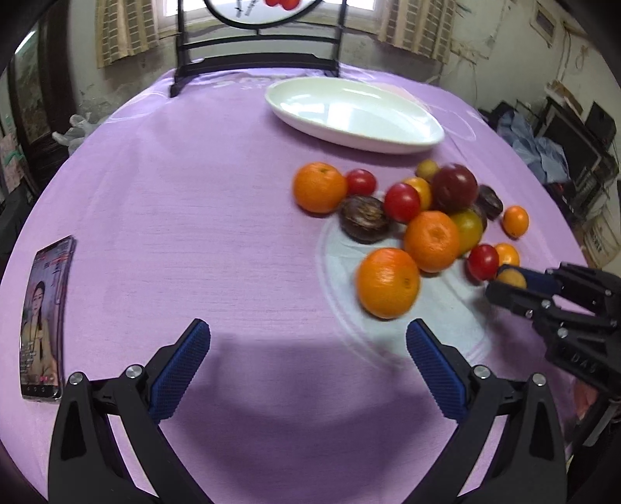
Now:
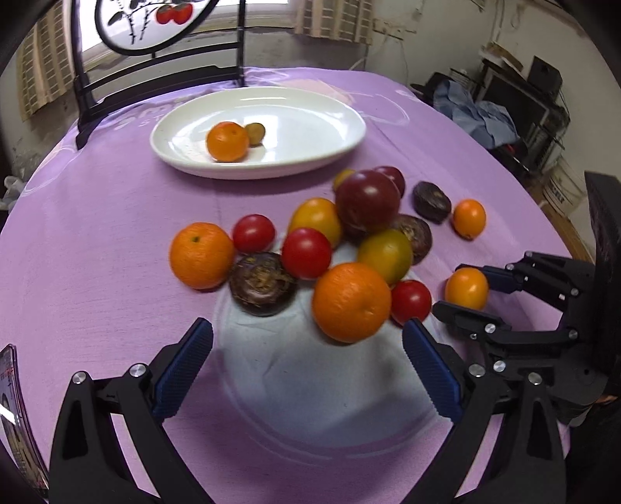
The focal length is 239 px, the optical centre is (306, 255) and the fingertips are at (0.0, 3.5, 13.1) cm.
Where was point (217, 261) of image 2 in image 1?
[337, 191]
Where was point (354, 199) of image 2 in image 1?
[449, 180]
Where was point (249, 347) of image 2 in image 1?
[349, 262]
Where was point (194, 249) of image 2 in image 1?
[322, 176]
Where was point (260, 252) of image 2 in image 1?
[366, 196]
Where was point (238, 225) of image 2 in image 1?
[349, 173]
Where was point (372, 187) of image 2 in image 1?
[462, 175]
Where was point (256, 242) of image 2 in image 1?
[363, 189]
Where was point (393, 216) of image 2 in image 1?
[470, 203]
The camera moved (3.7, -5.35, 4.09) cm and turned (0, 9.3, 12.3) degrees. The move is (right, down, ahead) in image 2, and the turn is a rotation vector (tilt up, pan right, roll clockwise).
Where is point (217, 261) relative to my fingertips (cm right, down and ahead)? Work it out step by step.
In image 1: (337, 191)
Lens distortion: small
With the camera's turn undone = (337, 191) rotated by (0, -9.3, -12.3) degrees = (284, 190)
Shift in y = 190 - 261 = -71 px
Pixels from centre = 190 - 255 = -65 px
Depth = (focal length · move down - pixels from centre · move ahead) / shift = (239 · (-5.35) - (-65) · 4.09) / (-71) = (-1278.65 - (-265.85)) / (-71) = -1012.8 / (-71) = 14.3 cm
Right of the camera ≈ -5.6 cm
Down from the camera ≈ 0.4 cm
From the fingertips = (right, down, depth) - fingertips = (-5.6, 0.4, 14.3) - (0.0, 3.5, 13.1) = (-5.6, -3.1, 1.2) cm
Between the fingers? no
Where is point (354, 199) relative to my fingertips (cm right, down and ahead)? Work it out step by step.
In image 1: (449, 180)
Lens distortion: too large to triangulate
Depth ≈ 13.2 cm
Right of the camera = (x - centre x) · depth / focal length = (354 - 306) · 13.2 / 239 = 2.7 cm
Down from the camera = (y - centre y) · depth / focal length = (199 - 255) · 13.2 / 239 = -3.1 cm
From the fingertips = (right, down, depth) - fingertips = (2.7, -3.1, 13.2) - (0.0, 3.5, 13.1) = (2.7, -6.6, 0.1) cm
Between the fingers? no
